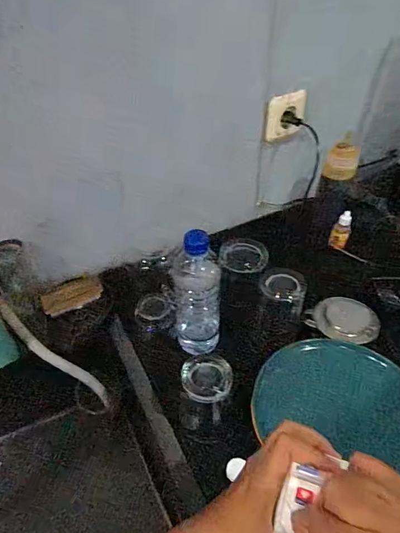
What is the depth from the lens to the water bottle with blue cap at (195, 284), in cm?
55.8
